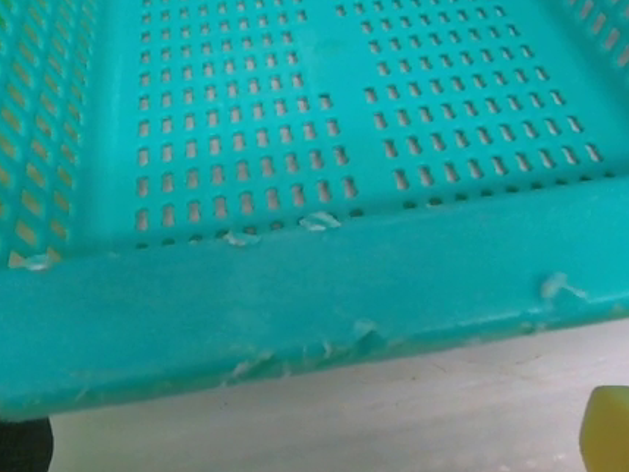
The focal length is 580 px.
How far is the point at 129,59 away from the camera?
0.242 meters

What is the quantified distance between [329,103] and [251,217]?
0.064 m

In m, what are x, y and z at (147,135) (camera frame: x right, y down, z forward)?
(-0.063, -0.038, 0.215)

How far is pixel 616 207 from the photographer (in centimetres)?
6.3

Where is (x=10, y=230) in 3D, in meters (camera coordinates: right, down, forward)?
(-0.077, -0.001, 0.144)

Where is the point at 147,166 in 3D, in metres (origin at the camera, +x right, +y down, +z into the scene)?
(-0.060, -0.025, 0.206)

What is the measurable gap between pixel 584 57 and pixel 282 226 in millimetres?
143

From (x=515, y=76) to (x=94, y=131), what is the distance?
0.540 feet

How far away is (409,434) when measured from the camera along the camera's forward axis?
6.07 inches

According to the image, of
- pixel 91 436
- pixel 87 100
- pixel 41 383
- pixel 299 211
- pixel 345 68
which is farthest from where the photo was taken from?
pixel 345 68

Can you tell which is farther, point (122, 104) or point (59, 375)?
point (122, 104)

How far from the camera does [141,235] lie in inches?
7.39

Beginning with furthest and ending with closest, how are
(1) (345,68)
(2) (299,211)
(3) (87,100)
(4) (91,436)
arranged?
(1) (345,68) → (3) (87,100) → (2) (299,211) → (4) (91,436)

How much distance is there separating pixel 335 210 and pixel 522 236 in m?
0.132

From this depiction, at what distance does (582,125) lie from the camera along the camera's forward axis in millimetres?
212

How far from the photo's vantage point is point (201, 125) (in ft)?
0.715

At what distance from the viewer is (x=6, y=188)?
0.148 meters

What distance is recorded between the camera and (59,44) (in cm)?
20.2

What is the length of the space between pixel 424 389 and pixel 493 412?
19 millimetres

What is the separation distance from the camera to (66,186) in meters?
0.182

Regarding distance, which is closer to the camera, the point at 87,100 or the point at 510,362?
the point at 510,362

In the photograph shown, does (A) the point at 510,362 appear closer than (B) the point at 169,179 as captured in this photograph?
Yes
